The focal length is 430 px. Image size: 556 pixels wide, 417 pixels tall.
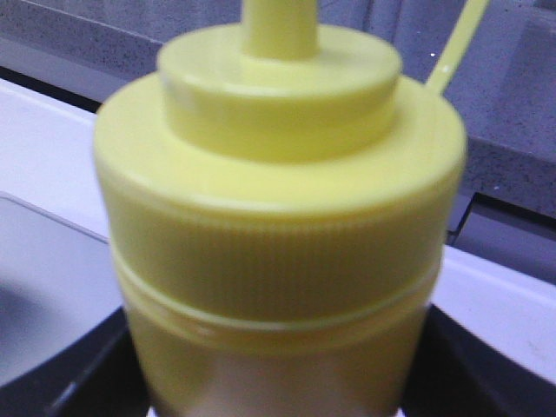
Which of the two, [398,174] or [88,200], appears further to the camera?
[88,200]

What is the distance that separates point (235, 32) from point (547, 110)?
347mm

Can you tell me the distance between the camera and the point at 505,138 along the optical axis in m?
0.29

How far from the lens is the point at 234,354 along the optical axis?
0.212 ft

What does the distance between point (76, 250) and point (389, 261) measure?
21.9cm

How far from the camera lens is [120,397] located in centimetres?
7.9

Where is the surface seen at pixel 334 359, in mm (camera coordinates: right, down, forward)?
(9, 25, 68)

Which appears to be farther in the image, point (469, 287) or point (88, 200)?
point (88, 200)

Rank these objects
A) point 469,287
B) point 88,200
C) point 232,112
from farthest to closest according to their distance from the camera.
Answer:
point 88,200 > point 469,287 > point 232,112

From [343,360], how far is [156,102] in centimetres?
5.2

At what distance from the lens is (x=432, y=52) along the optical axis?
0.43 m

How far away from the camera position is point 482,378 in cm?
6.9

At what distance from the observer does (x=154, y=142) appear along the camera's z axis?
63 mm

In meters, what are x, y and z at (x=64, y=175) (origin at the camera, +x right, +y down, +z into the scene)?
(-0.171, -0.018, 0.350)

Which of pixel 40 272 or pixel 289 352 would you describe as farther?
pixel 40 272

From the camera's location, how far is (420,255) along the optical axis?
7.3cm

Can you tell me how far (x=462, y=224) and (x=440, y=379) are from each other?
11.25 inches

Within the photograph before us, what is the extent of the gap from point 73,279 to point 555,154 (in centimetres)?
29.9

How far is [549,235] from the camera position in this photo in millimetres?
311

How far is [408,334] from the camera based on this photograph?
3.13 inches

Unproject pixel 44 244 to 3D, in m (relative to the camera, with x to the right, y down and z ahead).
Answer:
(-0.128, 0.026, 0.240)

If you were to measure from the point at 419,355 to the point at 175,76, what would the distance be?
72mm

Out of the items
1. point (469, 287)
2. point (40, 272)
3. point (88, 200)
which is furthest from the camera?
point (88, 200)
